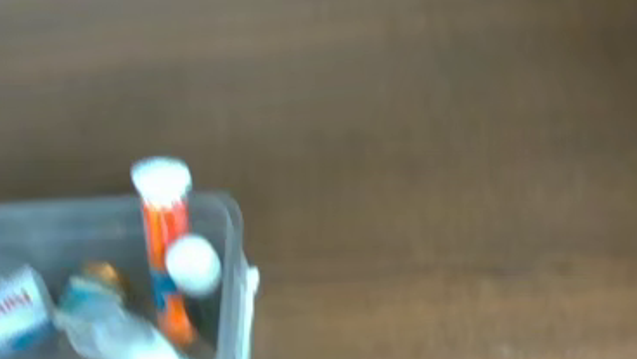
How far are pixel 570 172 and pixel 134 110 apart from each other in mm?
418

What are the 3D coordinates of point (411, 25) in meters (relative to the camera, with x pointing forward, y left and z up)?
(0.600, -0.099, 0.162)

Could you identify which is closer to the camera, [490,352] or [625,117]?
[490,352]

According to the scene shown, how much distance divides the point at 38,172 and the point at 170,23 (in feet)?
0.70

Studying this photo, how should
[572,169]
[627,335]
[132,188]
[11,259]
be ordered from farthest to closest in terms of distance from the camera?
[132,188] > [572,169] > [11,259] > [627,335]

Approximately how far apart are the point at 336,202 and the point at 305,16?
237 millimetres

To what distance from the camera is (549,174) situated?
483mm

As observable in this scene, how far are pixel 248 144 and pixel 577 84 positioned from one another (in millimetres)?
322

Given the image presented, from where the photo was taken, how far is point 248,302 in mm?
423

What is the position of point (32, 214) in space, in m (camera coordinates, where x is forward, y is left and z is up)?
(0.395, 0.194, -0.024)

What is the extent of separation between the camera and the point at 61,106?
0.59m

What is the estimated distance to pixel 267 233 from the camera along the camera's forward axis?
0.48 metres

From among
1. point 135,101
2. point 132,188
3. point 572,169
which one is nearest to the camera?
point 572,169

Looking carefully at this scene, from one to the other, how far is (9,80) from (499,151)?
50.4 cm

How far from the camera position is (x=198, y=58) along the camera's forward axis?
60.4cm

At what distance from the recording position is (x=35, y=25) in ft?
2.16

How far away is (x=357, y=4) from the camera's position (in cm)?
62.5

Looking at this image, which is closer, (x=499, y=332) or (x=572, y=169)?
(x=499, y=332)

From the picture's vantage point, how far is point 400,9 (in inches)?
24.19

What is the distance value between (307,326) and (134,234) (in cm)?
14.6

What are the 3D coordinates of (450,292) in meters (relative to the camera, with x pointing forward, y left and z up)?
(0.433, -0.105, -0.089)

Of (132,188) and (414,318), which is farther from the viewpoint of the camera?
(132,188)

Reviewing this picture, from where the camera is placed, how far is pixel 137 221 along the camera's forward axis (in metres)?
0.40
